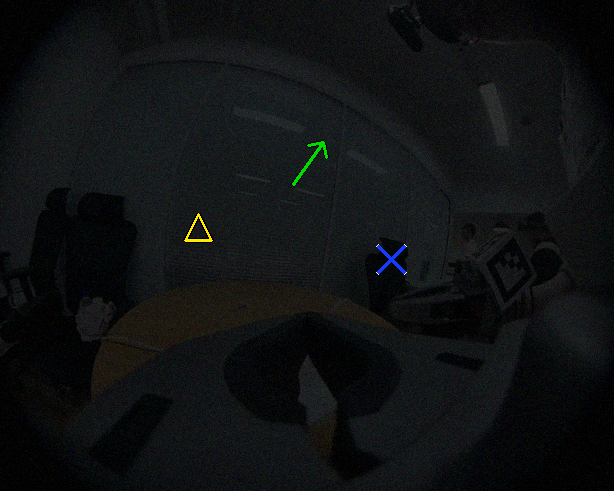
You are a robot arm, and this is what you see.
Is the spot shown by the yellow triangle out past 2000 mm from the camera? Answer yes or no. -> no
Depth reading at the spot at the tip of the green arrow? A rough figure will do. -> 982 mm
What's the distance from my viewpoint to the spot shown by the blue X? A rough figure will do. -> 1100 mm
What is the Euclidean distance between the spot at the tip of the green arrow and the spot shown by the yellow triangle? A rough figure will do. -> 1057 mm
